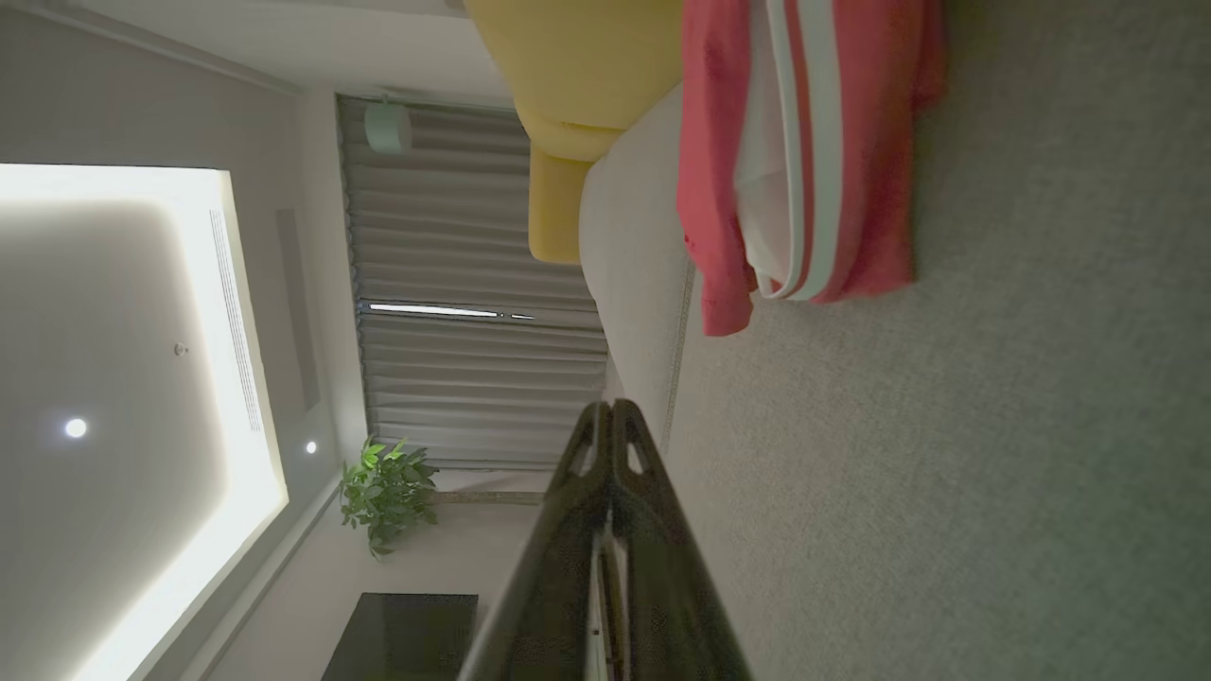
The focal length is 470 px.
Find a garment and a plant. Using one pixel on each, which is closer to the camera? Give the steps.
Garment: at (803, 152), depth: about 13.8 cm
Plant: at (388, 493), depth: about 326.6 cm
Compare the depths: 13.8 < 326.6
Closer to the camera: garment
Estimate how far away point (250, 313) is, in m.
2.826
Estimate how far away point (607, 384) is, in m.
3.826
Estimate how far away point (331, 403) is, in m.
3.887
